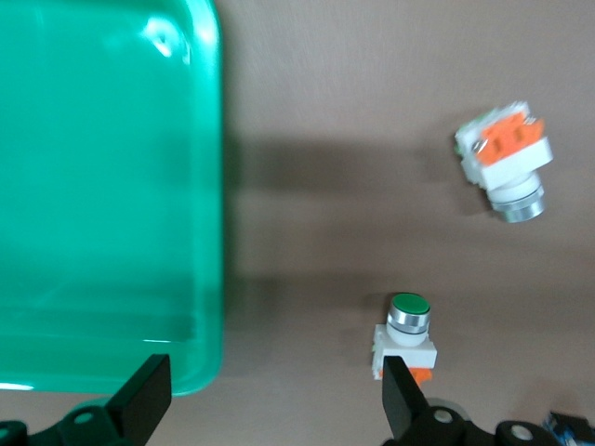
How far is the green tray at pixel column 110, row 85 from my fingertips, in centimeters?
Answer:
About 18.1 cm.
